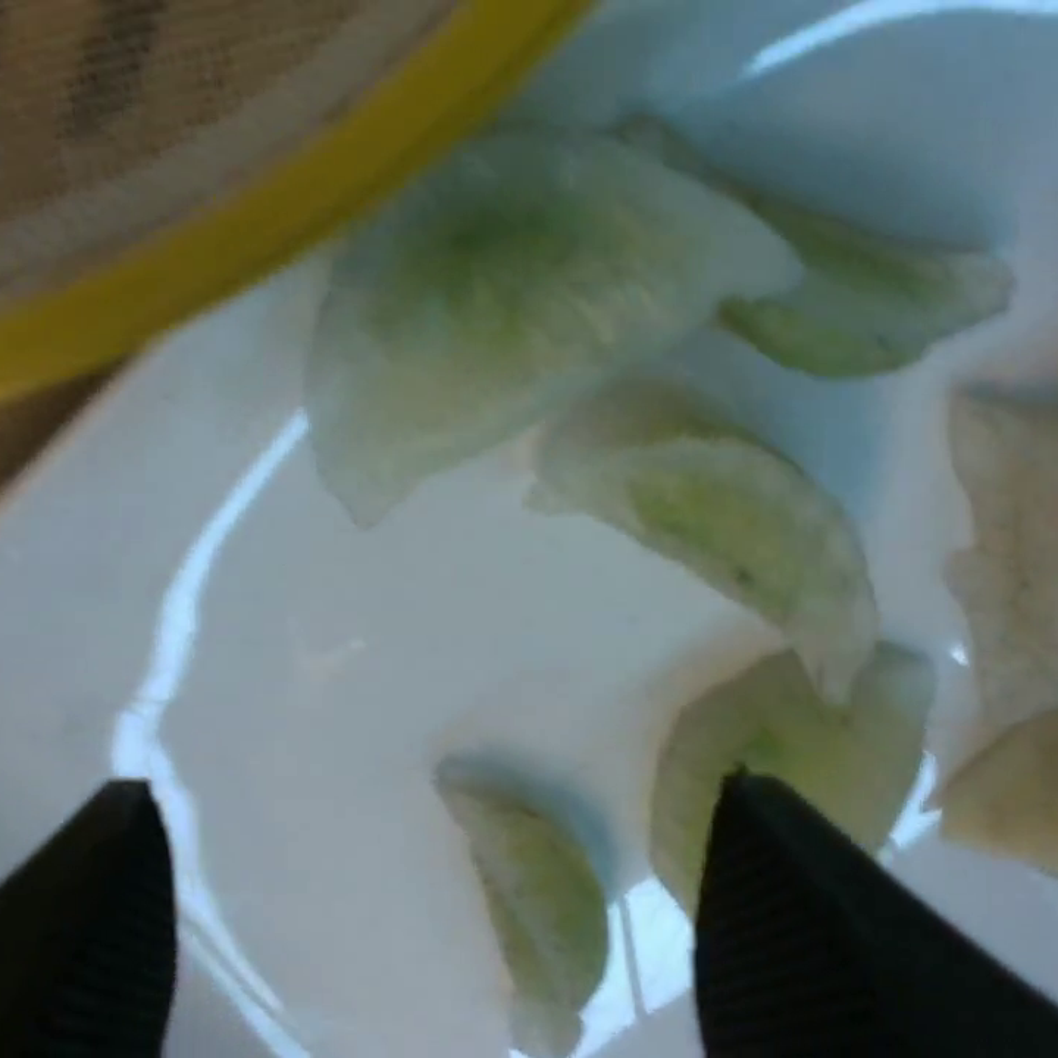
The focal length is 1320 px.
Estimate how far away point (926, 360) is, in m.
0.184
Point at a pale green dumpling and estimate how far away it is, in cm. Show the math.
Position in the image: (544, 266)
Edges: (306, 400), (692, 180)
Apparent size = √((692 − 306)² + (400 − 180)²) = 444 px
Actual size ≈ 5.6 cm
Distance from the camera = focal length × actual size ÷ apparent size = 1320 × 5.6 ÷ 444 = 16.6 cm
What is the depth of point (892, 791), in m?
0.198
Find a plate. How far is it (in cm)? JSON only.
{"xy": [172, 634], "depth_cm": 19.0}
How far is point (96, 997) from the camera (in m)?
0.092
